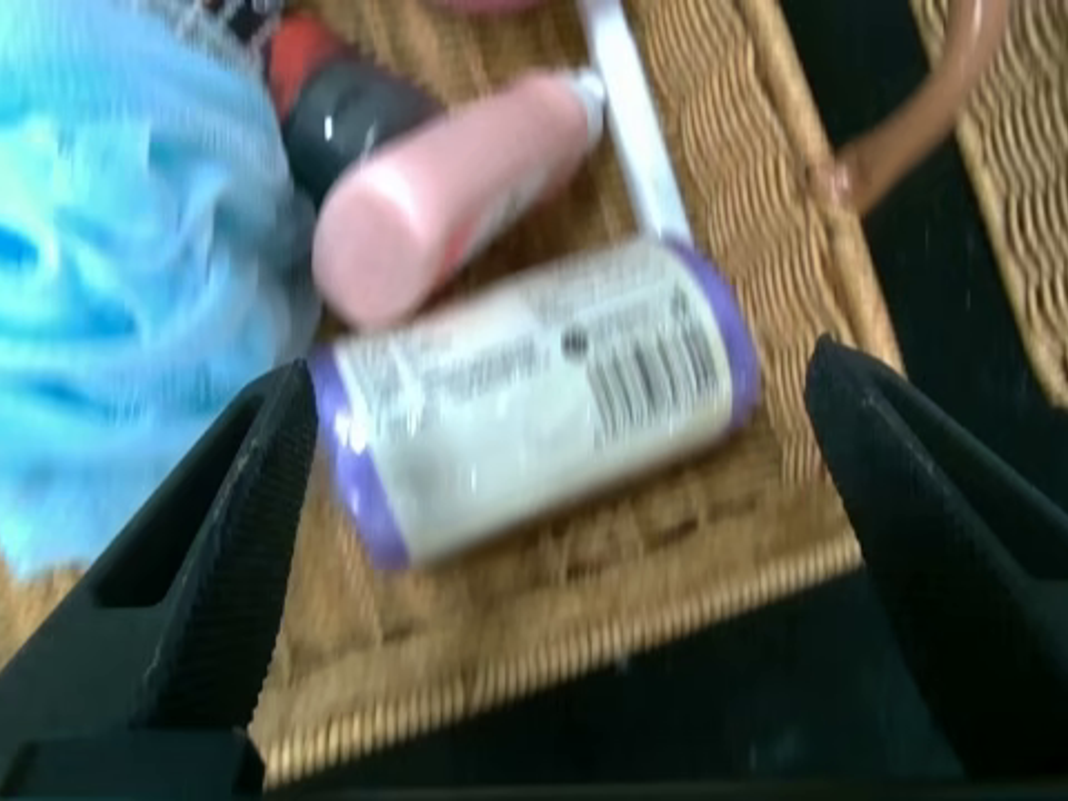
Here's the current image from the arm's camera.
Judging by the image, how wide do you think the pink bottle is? approx. 1.4 inches
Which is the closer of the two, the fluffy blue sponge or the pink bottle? the fluffy blue sponge
